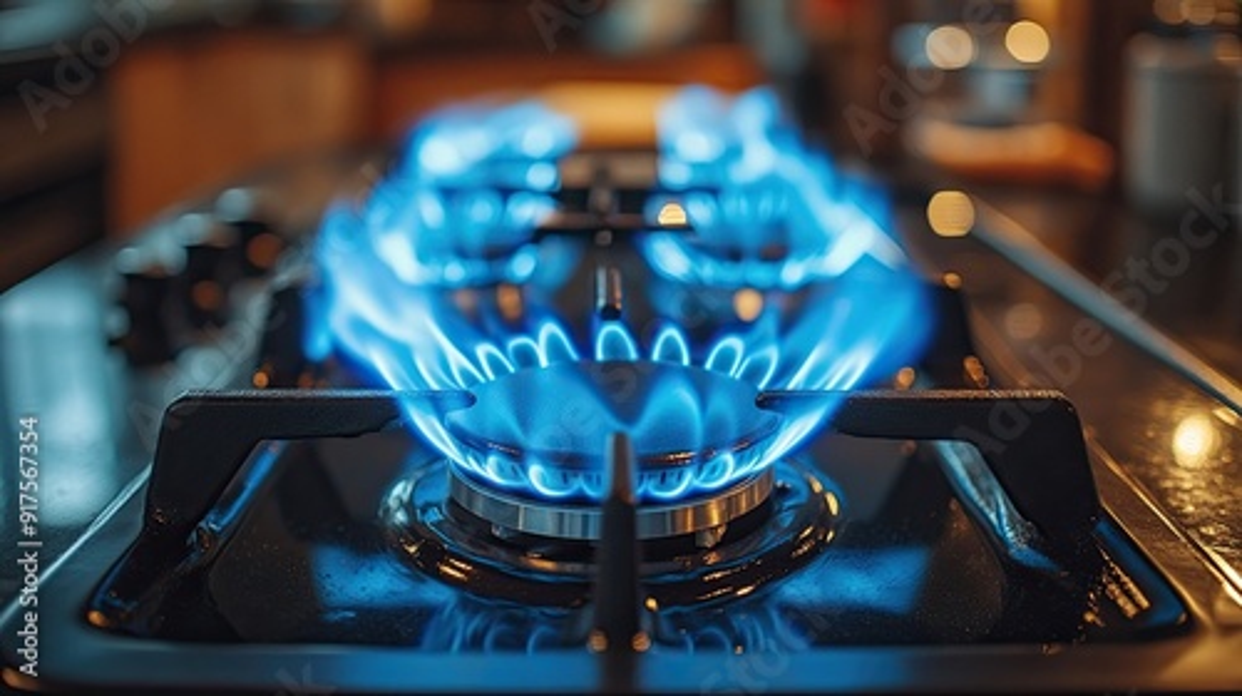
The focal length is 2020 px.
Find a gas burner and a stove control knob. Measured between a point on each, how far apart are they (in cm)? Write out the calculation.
Gas burner: pixel (570, 565), depth ≈ 44.8 cm
Stove control knob: pixel (145, 309), depth ≈ 63.8 cm
Gap in the image plane ≈ 15.1 cm
Depth gap = 63.8 − 44.8 = 19.0 cm
Distance = √(gap in the image plane² + depth gap²) = √(15.1² + 19.0²) = 24.3 cm
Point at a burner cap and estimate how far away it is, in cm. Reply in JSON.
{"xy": [597, 406], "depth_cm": 46.7}
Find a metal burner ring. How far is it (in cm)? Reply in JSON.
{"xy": [594, 513], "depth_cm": 44.2}
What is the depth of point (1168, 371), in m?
0.60
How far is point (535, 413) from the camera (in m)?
0.46
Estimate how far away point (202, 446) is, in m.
0.45
